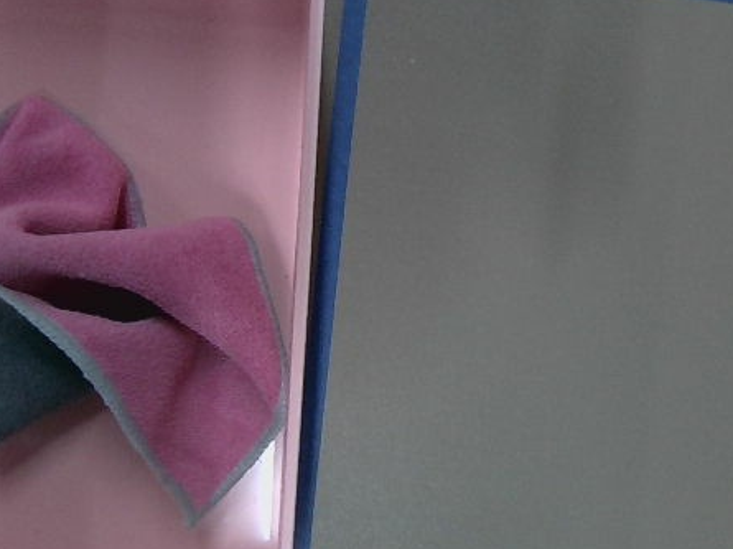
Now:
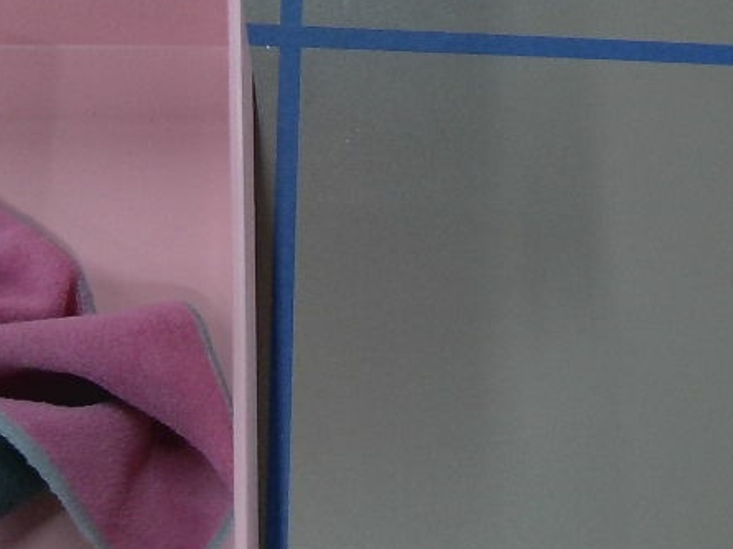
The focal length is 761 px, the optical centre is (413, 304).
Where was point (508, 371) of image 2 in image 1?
[550, 315]
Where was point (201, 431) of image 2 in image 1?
[249, 353]
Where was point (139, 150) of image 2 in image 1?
[195, 53]
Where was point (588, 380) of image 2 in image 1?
[629, 330]
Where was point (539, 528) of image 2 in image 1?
[562, 466]
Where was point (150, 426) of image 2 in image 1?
[198, 342]
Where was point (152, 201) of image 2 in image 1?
[207, 109]
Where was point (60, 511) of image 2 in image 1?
[105, 413]
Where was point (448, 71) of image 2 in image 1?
out of view
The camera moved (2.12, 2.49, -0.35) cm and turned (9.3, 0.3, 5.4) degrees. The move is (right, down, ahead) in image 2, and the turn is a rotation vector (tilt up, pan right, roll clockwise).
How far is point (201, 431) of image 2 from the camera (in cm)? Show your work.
In image 1: (249, 353)
Lens distortion: small
Without the rotation = (249, 353) rotated by (-9.3, -0.3, -5.4) degrees = (252, 495)
Disparity in y = 495 − 431 = 64 px
Pixels from centre = 495 − 304 = 191 px
Depth = (focal length × move down − pixels from centre × move ahead) / disparity = (761 × 2.49 − 191 × (-0.35)) / 64 = (1894.89 − (-66.85)) / 64 = 1961.74 / 64 = 30.7 cm
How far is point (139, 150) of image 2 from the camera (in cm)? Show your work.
In image 1: (195, 53)
Lens distortion: small
Without the rotation = (195, 53) rotated by (-9.3, -0.3, -5.4) degrees = (183, 204)
Disparity in y = 204 − 150 = 54 px
Pixels from centre = 204 − 304 = -100 px
Depth = (focal length × move down − pixels from centre × move ahead) / disparity = (761 × 2.49 − (-100) × (-0.35)) / 54 = (1894.89 − 35) / 54 = 1859.89 / 54 = 34.4 cm
